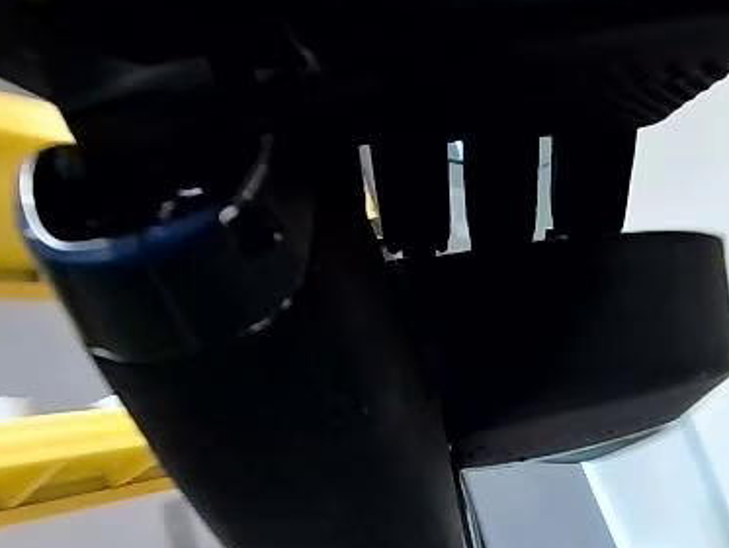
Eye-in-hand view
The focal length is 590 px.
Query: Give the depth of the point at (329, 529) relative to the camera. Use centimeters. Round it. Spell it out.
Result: Seven centimetres
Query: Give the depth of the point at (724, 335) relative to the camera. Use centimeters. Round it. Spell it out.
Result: Eight centimetres
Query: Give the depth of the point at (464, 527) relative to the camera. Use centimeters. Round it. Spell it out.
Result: Eight centimetres
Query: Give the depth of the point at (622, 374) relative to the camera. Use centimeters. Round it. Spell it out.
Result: Eight centimetres
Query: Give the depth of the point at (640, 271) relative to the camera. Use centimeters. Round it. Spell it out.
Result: Eight centimetres
